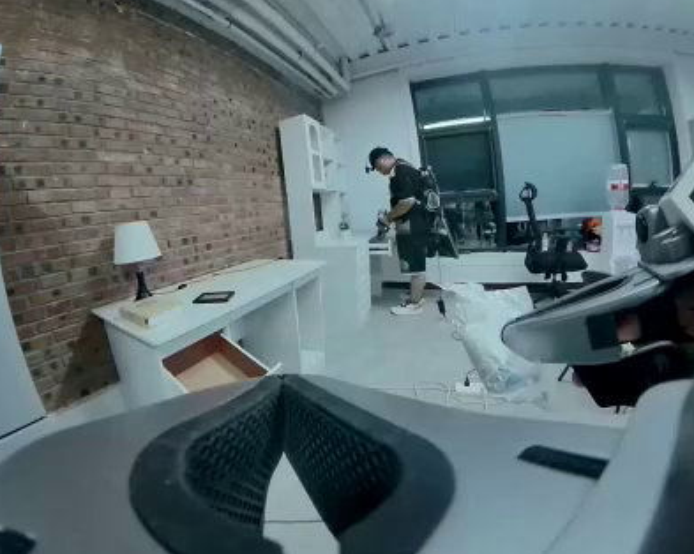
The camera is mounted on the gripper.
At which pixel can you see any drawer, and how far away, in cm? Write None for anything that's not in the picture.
214,364, 93.7 cm
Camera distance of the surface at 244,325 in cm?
approximately 160.6 cm
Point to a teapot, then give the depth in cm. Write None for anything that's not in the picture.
None
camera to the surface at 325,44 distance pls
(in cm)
approximately 228.4 cm
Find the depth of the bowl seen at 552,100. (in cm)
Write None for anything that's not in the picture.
None
